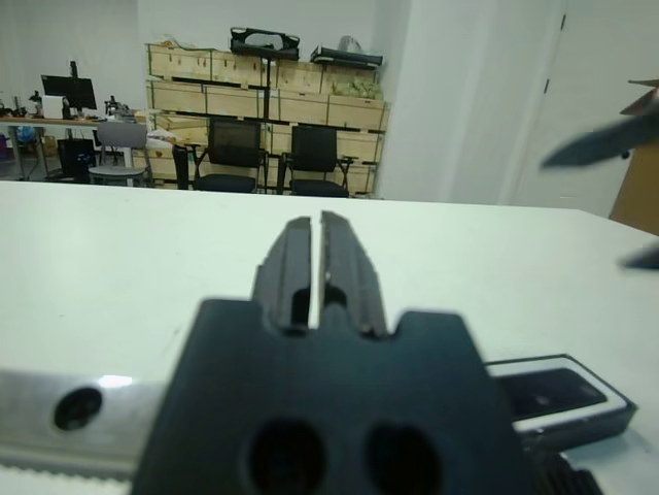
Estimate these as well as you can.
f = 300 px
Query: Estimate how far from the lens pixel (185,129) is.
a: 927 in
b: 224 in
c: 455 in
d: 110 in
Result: d: 110 in
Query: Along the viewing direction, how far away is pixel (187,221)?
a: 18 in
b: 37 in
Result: a: 18 in
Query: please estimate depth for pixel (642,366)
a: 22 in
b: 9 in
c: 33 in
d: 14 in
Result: b: 9 in
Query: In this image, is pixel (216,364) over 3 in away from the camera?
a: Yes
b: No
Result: b: No
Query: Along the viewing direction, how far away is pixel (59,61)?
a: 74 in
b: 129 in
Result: b: 129 in
